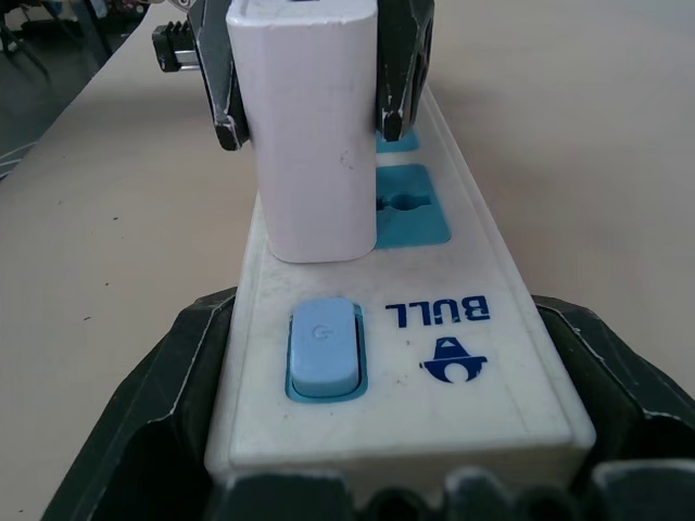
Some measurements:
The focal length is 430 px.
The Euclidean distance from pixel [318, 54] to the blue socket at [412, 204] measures 2 inches.
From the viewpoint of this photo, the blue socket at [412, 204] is 4 inches away.
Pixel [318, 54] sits 3 inches from the camera.
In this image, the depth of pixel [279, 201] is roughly 3 inches.
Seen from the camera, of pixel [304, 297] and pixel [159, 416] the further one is pixel [304, 297].
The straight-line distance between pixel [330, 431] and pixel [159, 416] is 1 inch.
